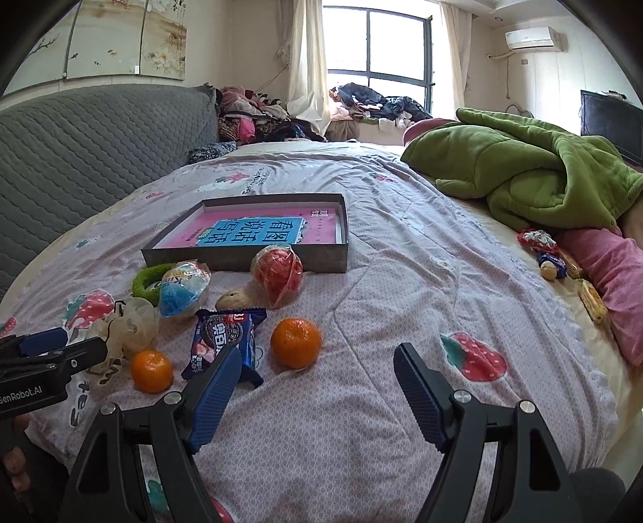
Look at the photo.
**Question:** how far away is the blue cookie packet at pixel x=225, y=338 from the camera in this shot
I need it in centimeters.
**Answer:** 18.6 cm

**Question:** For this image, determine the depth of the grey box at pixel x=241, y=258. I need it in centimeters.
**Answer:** 29.4 cm

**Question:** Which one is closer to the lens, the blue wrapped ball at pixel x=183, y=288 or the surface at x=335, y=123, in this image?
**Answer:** The blue wrapped ball at pixel x=183, y=288

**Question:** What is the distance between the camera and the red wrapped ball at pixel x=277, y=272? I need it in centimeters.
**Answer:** 22.7 cm

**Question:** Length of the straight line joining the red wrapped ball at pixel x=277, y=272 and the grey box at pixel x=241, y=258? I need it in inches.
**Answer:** 3.5 in

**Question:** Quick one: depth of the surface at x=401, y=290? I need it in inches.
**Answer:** 10.3 in

